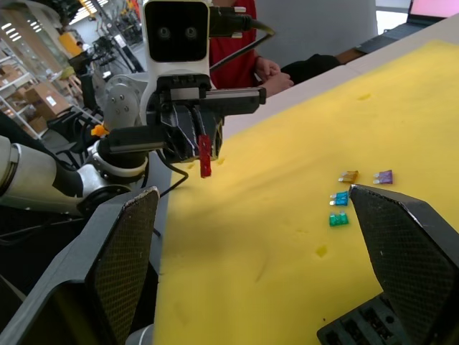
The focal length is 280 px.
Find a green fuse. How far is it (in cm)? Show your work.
Pixel: (337, 219)
Opposite edges: (329, 220), (347, 218)
Size in the image = √((347 - 329)² + (220 - 218)²) = 18 px
True size ≈ 1.7 cm
Depth = focal length · true size / size in the image = 280 · 1.7 / 18 = 26.4 cm
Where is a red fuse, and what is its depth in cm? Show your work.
Pixel: (204, 140)
Opposite edges: (205, 134), (205, 177)
Size in the image = 177 - 134 = 43 px
True size ≈ 2.0 cm
Depth = focal length · true size / size in the image = 280 · 2.0 / 43 = 13.0 cm
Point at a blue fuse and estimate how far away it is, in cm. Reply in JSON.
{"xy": [340, 198], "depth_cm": 30.0}
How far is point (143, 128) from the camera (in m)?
0.196
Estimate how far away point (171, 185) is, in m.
0.471
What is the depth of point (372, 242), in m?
0.091
